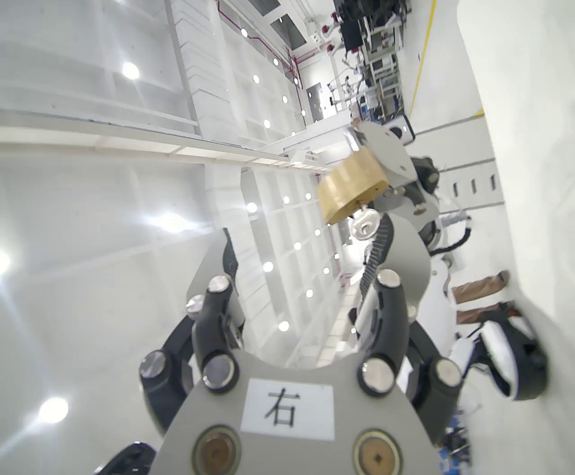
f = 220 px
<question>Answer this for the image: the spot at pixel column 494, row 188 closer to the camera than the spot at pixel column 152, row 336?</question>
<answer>yep</answer>
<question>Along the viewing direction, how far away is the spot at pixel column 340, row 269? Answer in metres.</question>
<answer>Estimated at 7.31 m.</answer>
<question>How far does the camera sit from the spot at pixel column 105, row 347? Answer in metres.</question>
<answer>Approximately 2.42 m.</answer>
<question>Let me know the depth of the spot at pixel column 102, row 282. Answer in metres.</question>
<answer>About 2.49 m.</answer>
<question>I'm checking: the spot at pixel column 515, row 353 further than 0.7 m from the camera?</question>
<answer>yep</answer>
